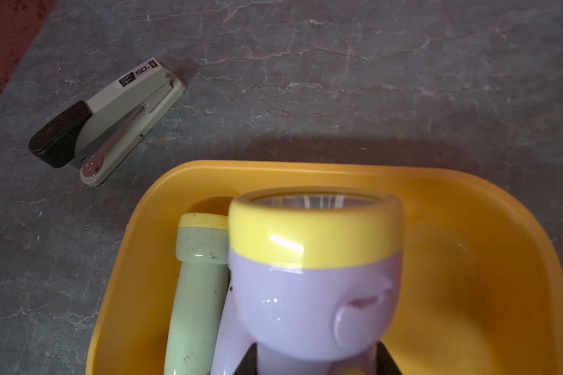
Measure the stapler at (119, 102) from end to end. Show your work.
True span ≈ 14.1 cm
Endpoints: (60, 167), (158, 60)
Span in the image = √((158 − 60)² + (167 − 60)²) = 145 px
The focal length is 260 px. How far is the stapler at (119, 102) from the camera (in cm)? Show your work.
Depth = focal length × true span / span in the image = 260 × 14.1 / 145 = 25.3 cm
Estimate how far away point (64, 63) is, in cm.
39.1
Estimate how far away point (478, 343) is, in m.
0.160
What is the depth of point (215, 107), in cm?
28.1
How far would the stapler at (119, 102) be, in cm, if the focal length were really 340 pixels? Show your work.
Depth = focal length × true span / span in the image = 340 × 14.1 / 145 = 33.1 cm
